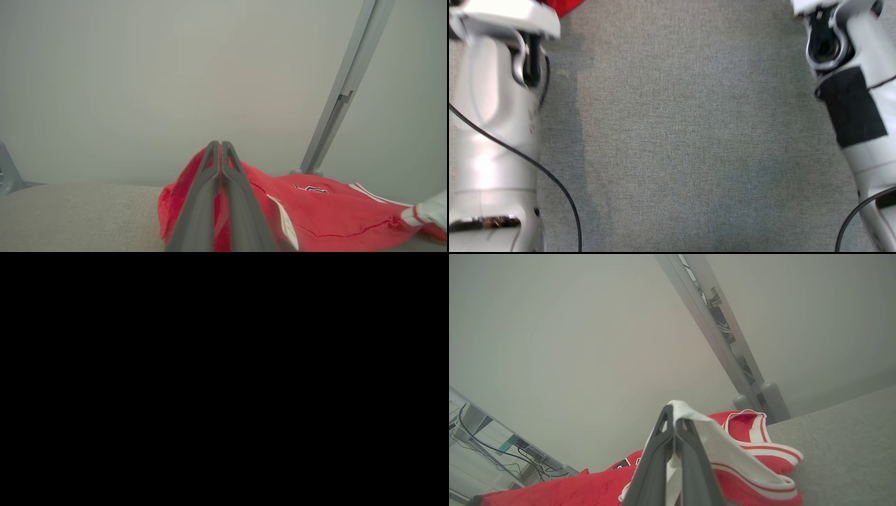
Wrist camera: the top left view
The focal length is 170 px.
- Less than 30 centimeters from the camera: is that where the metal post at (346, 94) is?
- No.
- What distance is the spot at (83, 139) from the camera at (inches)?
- Approx. 18.1 inches.
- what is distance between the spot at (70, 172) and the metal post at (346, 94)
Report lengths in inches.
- Approx. 32.4 inches.
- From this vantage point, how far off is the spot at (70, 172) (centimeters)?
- Approx. 51.3 centimeters.
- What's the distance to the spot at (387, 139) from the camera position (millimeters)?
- Approx. 495 millimeters.
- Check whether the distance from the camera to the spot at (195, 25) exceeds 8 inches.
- Yes.
